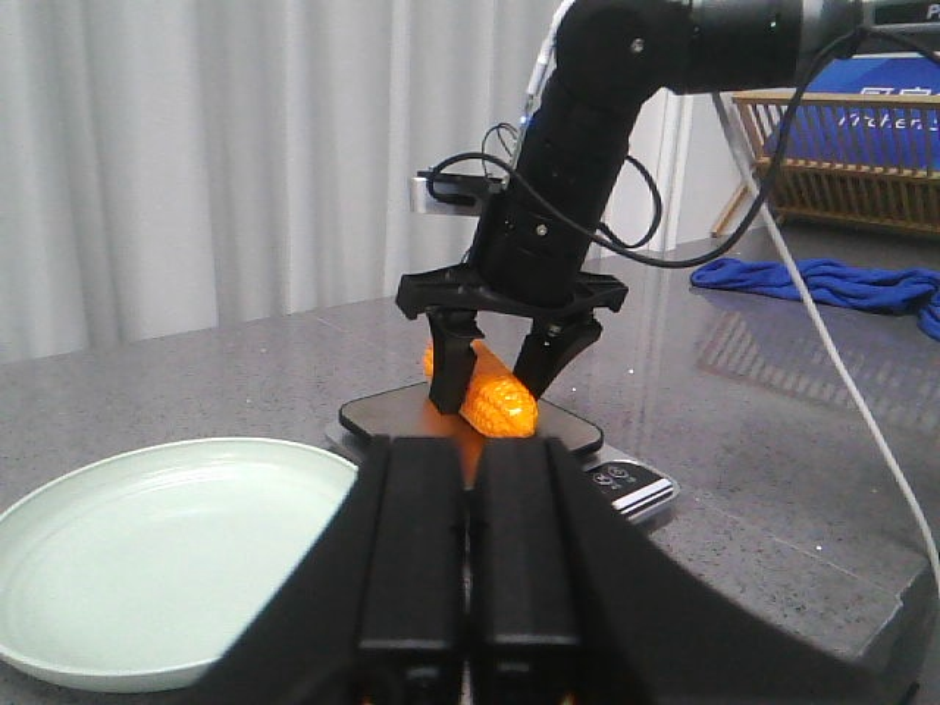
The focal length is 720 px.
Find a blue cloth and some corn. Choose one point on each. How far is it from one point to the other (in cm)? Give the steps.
Blue cloth: at (823, 278), depth ≈ 93.3 cm
Corn: at (495, 406), depth ≈ 43.5 cm
Gap in the image plane ≈ 45.0 cm
Depth gap = 93.3 - 43.5 = 49.8 cm
Total distance = √(gap in the image plane² + depth gap²) = √(45.0² + 49.8²) = 67.1 cm
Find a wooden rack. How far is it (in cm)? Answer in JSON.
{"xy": [843, 149], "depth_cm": 127.1}
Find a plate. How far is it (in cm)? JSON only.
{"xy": [132, 564], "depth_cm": 37.1}
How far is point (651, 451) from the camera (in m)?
0.52
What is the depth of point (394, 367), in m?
0.66
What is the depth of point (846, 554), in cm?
40.5
